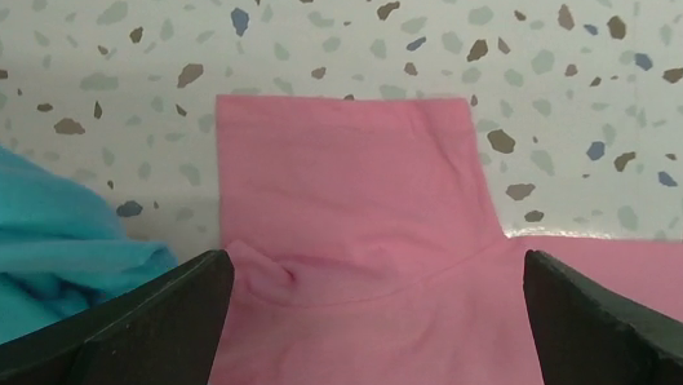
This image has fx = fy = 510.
> teleop check: sideways distance from claw to the teal t-shirt at pixel x=47, y=265 in cm?
9.8 cm left
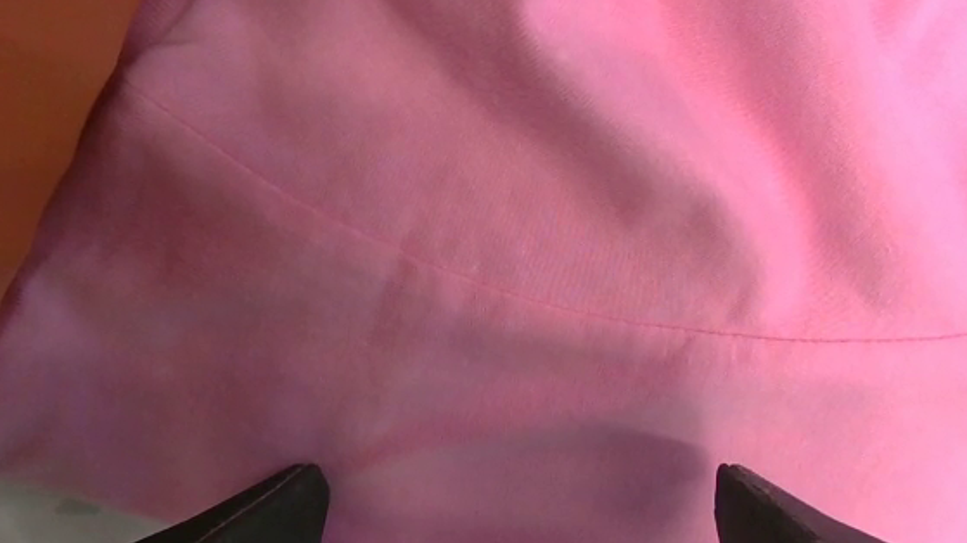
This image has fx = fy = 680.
> teleop check: sideways distance from claw to the pink cloth at pixel x=595, y=208 in cm?
1.7 cm right
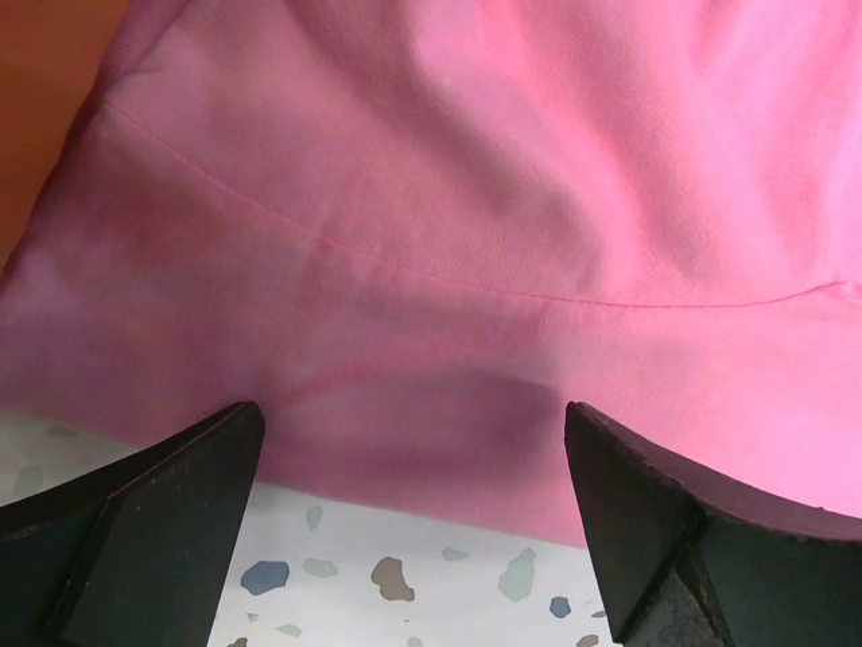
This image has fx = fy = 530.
> teleop check: sideways distance from claw to the hem at pixel x=445, y=432 in cm?
1.0 cm right
